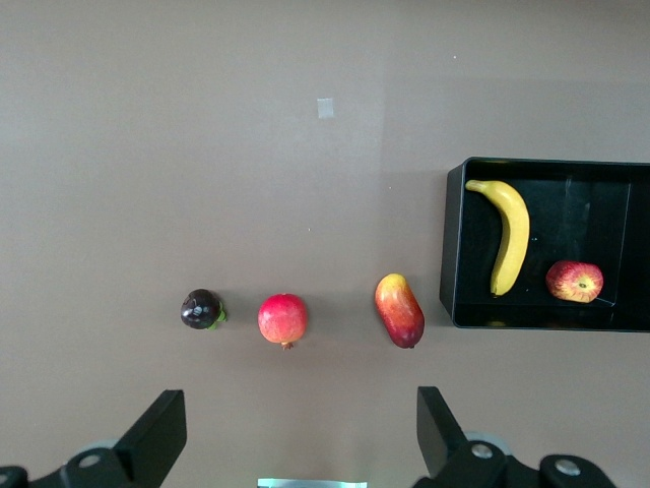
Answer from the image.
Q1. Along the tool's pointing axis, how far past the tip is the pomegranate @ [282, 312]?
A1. 429 millimetres.

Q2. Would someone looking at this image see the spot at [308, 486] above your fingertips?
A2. No.

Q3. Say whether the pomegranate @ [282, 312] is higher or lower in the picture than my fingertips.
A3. Higher.

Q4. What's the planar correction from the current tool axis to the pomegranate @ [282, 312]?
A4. Left 59 millimetres and down 73 millimetres.

